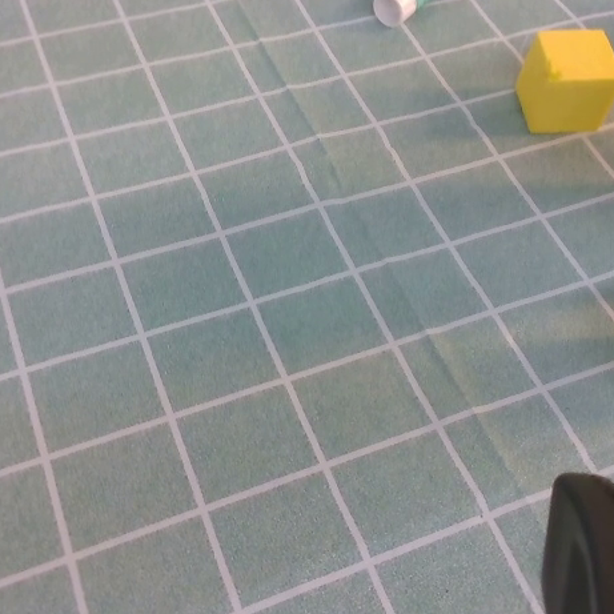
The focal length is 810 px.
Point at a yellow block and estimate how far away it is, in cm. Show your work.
Position in the image: (572, 77)
Endpoints: (570, 31), (570, 131)
Apparent span = 131 - 31 = 100 px
Actual span ≈ 4.7 cm
Depth = focal length · actual span / apparent span = 810 · 4.7 / 100 = 38.1 cm
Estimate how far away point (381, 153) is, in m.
0.395
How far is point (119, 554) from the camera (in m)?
0.283
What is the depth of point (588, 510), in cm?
10.1
